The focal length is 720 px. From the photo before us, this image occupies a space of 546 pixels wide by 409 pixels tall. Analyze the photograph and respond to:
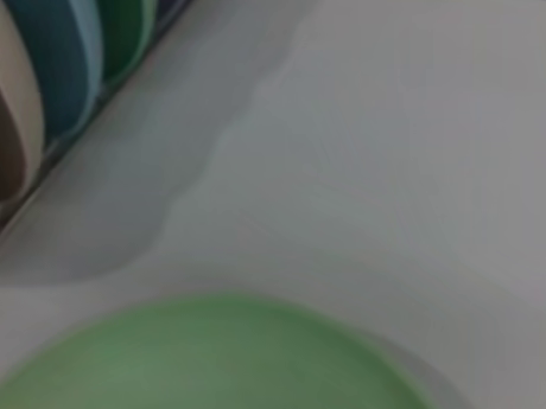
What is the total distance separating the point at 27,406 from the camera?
0.25 m

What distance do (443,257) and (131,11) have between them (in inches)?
5.82

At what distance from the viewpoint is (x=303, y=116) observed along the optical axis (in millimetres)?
320

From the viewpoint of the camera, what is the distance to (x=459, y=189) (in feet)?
0.94

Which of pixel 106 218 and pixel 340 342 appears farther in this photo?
pixel 106 218

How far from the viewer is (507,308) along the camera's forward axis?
0.836 feet

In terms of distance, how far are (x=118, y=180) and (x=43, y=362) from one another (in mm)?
93

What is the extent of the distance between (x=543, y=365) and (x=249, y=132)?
156mm

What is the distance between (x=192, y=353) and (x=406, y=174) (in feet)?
0.37

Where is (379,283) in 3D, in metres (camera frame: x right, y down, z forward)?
(0.040, 0.030, 0.268)

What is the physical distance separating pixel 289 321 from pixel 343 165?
0.08 meters

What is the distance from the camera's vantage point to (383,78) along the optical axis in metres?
0.33

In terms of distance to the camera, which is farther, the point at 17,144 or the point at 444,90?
the point at 444,90

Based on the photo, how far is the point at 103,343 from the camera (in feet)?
0.83

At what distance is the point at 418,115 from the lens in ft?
1.02

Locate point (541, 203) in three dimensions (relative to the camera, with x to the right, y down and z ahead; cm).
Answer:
(10.5, 0.0, 27.7)

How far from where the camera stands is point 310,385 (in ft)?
0.80

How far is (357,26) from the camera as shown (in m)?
0.35

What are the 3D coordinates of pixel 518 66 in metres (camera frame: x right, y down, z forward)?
(0.109, -0.061, 0.318)

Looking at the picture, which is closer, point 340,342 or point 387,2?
point 340,342

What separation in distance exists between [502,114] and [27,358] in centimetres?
21.4
